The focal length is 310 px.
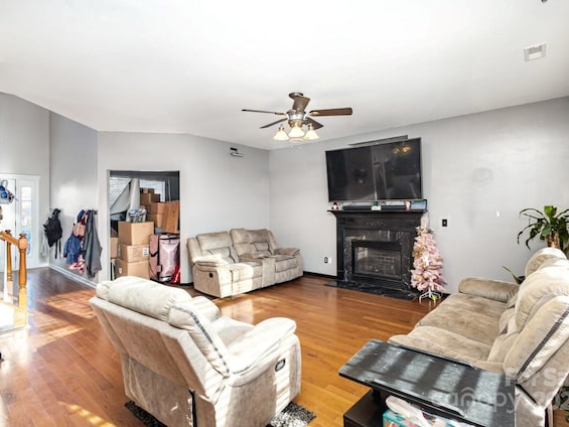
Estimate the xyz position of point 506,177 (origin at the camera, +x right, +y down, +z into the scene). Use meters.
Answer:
(3.06, -0.50, 4.27)

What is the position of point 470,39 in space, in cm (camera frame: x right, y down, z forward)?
(151, -141, 250)

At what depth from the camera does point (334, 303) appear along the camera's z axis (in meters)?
4.55

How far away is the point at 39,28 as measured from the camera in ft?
7.68

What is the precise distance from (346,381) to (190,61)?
3071 millimetres

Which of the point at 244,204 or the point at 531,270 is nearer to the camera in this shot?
the point at 531,270

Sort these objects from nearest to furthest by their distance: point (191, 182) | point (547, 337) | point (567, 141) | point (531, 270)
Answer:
point (547, 337) → point (531, 270) → point (567, 141) → point (191, 182)

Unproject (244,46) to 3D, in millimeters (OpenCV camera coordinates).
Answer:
(-334, -1387, 2584)

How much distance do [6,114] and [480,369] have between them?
31.0 feet

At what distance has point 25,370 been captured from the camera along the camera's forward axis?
107 inches

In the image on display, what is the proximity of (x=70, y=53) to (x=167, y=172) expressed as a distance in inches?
122

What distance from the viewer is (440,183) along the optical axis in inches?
191

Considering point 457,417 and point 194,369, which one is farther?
point 194,369

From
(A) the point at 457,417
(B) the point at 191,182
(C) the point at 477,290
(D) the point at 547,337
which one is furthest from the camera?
(B) the point at 191,182

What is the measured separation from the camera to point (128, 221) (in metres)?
6.16

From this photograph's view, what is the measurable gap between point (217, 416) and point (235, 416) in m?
0.14

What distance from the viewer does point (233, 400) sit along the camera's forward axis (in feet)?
5.46

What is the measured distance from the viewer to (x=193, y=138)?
575 cm

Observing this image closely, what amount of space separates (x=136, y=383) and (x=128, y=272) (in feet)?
13.1

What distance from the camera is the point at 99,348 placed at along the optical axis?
3.11 meters

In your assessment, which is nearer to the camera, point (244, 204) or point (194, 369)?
point (194, 369)

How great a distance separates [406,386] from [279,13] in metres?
2.33

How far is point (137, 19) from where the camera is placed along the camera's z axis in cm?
222
